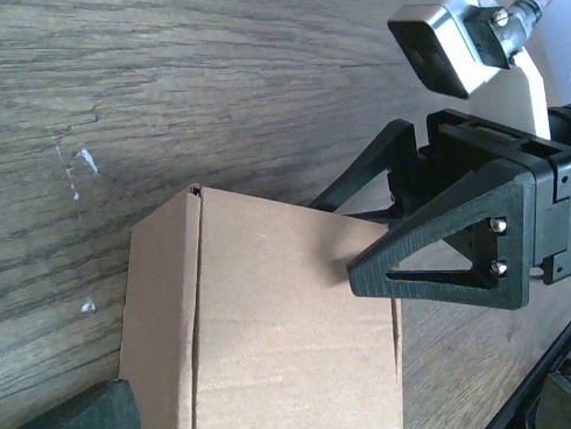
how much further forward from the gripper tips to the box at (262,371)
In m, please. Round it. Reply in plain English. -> The forward distance from the fingertips along the gripper's axis to the box at (262,371) is 0.06 meters.
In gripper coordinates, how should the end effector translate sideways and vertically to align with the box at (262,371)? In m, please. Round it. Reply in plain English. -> To center the box at (262,371) on the tool axis, the gripper moves 0.03 meters to the left and 0.04 meters down.
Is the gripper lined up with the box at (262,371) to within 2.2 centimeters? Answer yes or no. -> No.
